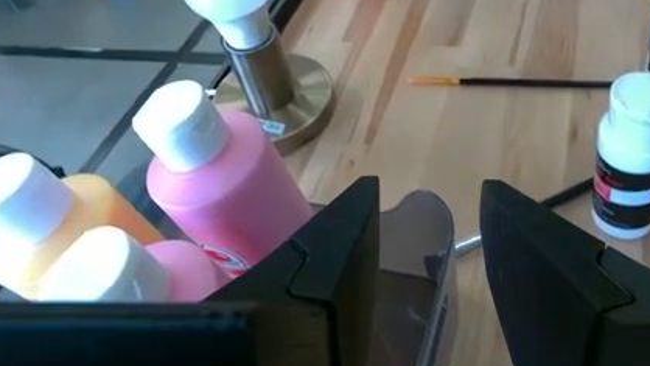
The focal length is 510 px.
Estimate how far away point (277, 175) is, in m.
0.208
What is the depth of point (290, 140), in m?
0.376
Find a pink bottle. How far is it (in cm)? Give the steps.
Pixel: (220, 181)
Opposite edges: (171, 216), (260, 126)
Span in pixels = √((260 − 171)² + (216 − 126)²) = 127 px
Real span ≈ 4.6 cm
Distance = focal length × real span / span in pixels = 510 × 4.6 / 127 = 18.5 cm
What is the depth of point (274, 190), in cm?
20.4
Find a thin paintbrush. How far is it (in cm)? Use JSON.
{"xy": [499, 81], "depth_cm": 37.9}
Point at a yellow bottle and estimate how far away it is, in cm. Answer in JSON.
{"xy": [36, 211], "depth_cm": 17.3}
